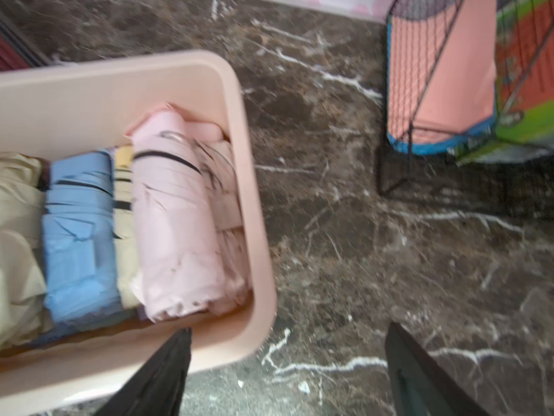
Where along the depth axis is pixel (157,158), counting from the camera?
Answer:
Approximately 18.4 centimetres.
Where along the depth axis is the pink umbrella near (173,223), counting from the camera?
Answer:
Approximately 16.3 centimetres.
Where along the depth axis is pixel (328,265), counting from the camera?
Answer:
Approximately 29.9 centimetres.
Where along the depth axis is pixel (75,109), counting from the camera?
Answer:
Approximately 21.3 centimetres.
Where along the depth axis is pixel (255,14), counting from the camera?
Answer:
Approximately 38.9 centimetres.
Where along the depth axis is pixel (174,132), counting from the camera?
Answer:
Approximately 20.1 centimetres.
